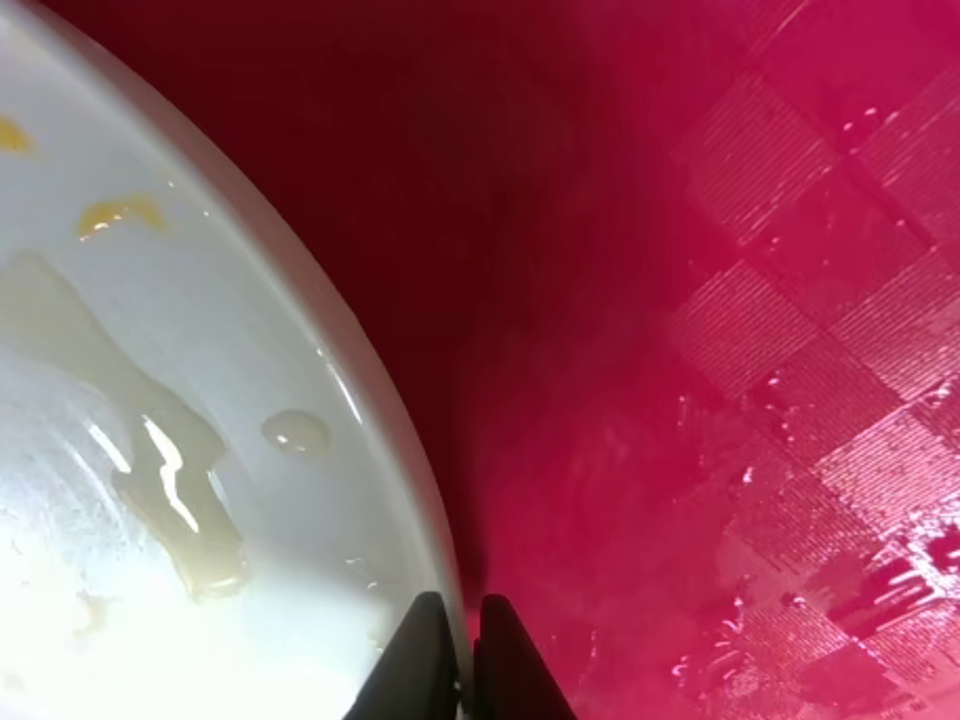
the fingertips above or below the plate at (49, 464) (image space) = Below.
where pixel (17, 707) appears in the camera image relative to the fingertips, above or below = Below.
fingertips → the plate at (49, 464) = 0.07 m.
